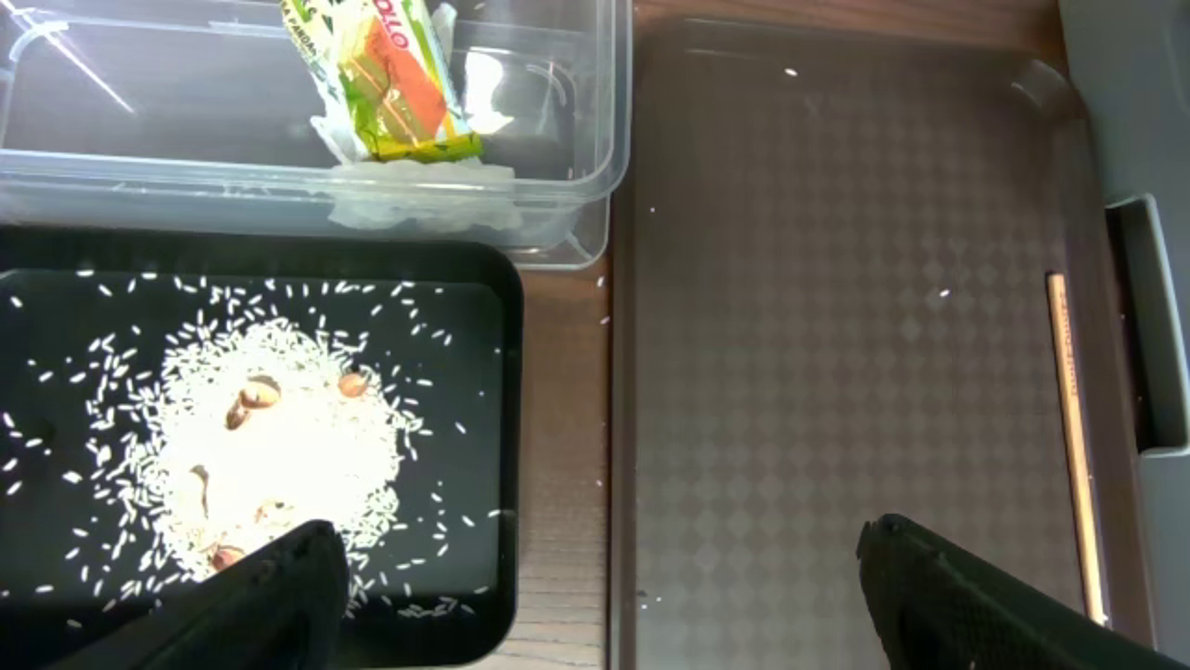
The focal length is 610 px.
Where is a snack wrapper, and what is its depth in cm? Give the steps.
Position in the image: (365, 40)
Edge pixels: (323, 100), (441, 53)
Span in the image = √((441 - 323)² + (100 - 53)²) = 127 px
Physical span ≈ 5.6 cm
Distance = focal length × physical span / span in the image = 610 × 5.6 / 127 = 26.9 cm
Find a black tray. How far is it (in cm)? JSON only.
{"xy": [67, 315], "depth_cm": 29.2}
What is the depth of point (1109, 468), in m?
0.344
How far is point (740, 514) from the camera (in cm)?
31.7
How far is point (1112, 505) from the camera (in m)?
0.340
